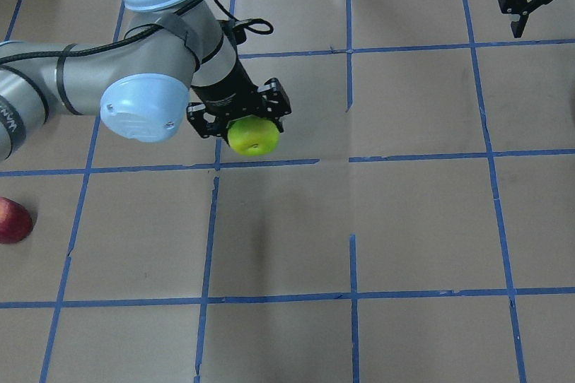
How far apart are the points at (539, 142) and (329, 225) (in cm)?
39.8
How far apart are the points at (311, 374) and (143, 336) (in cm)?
27.1
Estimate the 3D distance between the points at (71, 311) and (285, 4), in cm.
70.3
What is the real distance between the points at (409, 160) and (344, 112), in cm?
15.5
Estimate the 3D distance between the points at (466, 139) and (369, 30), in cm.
30.3
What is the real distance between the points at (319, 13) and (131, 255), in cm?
59.6
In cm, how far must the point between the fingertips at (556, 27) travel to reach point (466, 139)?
34.0
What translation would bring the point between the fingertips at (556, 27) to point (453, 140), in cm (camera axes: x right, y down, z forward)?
-4.5, 11.2, 31.9
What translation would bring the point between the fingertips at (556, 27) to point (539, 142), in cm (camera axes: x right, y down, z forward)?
10.4, 11.7, 30.6
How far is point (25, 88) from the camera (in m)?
0.473
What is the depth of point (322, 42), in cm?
98.9
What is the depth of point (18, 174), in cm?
90.8
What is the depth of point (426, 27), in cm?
99.3
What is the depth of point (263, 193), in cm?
86.5
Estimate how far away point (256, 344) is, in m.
0.764
